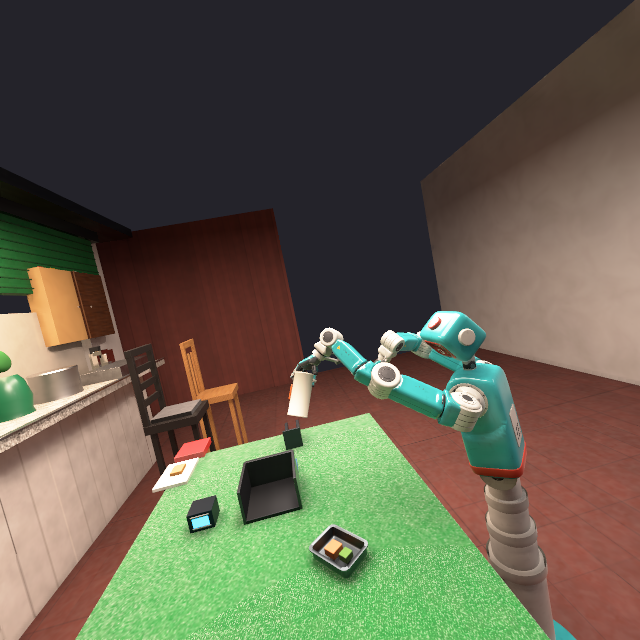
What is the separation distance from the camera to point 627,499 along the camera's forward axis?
1741 mm

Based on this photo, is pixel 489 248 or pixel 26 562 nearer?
pixel 26 562

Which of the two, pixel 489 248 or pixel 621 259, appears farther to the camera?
pixel 489 248

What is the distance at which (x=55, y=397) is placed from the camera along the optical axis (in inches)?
89.72

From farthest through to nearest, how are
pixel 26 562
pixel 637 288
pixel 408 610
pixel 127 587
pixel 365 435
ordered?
1. pixel 637 288
2. pixel 26 562
3. pixel 365 435
4. pixel 127 587
5. pixel 408 610

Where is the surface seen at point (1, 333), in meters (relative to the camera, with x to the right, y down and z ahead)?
(-2.516, 0.107, 2.480)

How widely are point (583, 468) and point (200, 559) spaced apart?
7.793 ft

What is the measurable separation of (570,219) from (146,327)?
590.8 centimetres

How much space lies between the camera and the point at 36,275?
2857 millimetres

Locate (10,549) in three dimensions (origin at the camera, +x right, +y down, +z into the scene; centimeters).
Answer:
(-165.4, 122.7, 167.8)

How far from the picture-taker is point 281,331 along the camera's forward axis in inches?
213.95

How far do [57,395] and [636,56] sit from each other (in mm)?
5169

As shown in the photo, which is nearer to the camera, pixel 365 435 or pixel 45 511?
pixel 365 435

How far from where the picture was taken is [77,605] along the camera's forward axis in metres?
1.762

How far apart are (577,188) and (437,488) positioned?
3.236 metres

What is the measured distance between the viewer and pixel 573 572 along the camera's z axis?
1.413 m

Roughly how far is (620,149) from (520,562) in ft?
11.490

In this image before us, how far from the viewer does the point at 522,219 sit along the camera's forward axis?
3.924m

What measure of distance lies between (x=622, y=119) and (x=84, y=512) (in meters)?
5.290

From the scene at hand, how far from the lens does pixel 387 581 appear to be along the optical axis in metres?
0.714

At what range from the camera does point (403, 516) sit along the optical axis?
0.898 meters

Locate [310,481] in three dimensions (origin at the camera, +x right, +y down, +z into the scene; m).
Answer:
(-0.035, 0.594, 1.155)

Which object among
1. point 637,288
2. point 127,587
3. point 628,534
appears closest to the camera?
point 127,587
